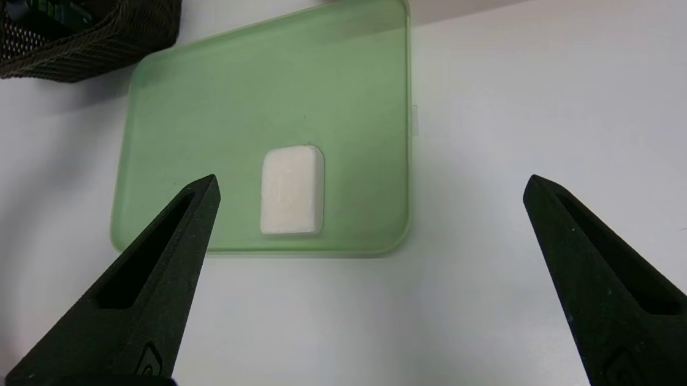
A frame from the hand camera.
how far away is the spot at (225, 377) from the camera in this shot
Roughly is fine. It's roughly 39 cm from the lens.
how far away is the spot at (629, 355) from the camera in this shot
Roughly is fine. It's roughly 7 cm from the lens.
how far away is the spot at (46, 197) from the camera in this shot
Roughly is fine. It's roughly 57 cm from the lens.
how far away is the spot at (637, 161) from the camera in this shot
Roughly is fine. It's roughly 30 cm from the lens.
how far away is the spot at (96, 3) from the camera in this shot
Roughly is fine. It's roughly 61 cm from the lens.
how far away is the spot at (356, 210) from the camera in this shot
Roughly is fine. It's roughly 38 cm from the lens.
